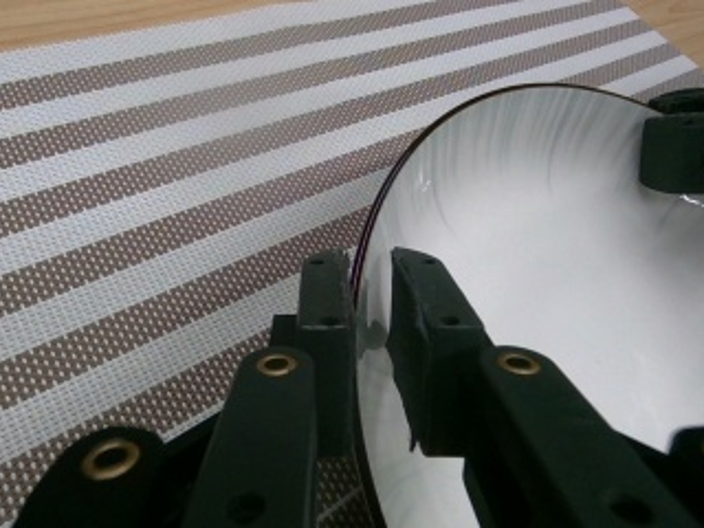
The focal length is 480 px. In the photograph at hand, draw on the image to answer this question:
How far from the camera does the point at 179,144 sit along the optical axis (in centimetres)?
15.4

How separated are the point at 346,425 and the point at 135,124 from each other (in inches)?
4.92

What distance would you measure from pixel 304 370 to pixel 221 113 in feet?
0.407

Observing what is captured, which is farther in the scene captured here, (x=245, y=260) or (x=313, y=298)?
(x=245, y=260)

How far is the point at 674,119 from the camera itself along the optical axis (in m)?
0.144

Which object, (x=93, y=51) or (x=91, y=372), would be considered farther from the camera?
(x=93, y=51)

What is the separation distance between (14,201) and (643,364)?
20.4 centimetres

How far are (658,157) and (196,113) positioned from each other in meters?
0.150

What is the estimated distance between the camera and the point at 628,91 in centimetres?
25.1

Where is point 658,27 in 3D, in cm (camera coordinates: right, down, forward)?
(18.5, -14.3, 30.0)

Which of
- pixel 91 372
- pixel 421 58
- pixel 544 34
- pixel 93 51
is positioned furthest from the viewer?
pixel 544 34

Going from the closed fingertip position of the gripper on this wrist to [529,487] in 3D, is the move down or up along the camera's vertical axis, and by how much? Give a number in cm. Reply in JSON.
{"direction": "down", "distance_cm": 1.7}

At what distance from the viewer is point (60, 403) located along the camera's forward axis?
0.107 metres

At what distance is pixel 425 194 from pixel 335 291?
5.2 cm

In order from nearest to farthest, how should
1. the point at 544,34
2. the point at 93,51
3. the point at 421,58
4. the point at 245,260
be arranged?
1. the point at 245,260
2. the point at 93,51
3. the point at 421,58
4. the point at 544,34

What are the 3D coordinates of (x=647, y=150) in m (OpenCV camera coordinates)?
(0.093, -0.036, 0.156)

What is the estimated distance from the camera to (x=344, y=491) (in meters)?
0.097

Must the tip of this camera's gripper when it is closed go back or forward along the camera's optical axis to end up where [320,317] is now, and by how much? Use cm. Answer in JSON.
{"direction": "back", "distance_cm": 3.3}

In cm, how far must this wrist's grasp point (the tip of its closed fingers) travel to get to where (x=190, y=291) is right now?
5.0

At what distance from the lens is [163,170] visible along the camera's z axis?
0.481 ft

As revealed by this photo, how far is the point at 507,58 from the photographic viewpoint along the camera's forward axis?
0.770 ft

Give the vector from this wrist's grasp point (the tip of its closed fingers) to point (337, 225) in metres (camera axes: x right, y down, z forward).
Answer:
(-0.007, -0.020, 0.042)

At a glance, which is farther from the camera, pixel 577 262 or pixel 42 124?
pixel 577 262

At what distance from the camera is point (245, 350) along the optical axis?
0.414 feet

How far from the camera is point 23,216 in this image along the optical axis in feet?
0.414

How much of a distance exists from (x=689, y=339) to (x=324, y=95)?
0.520 feet

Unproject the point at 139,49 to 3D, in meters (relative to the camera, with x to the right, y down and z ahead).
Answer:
(-0.078, -0.079, 0.170)
